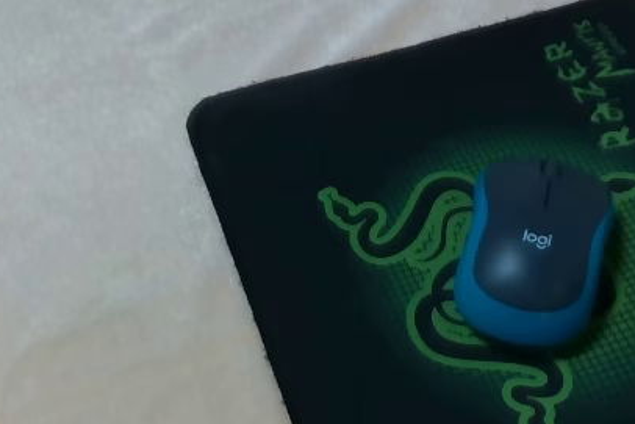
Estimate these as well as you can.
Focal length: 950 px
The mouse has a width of 52 millimeters.
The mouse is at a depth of 367 millimeters.
